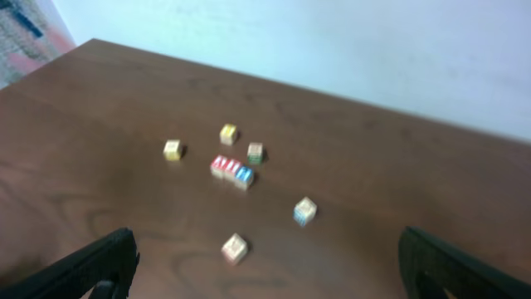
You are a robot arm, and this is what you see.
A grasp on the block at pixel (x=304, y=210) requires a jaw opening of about 4.8 cm.
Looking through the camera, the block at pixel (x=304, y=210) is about 50.2 cm away.
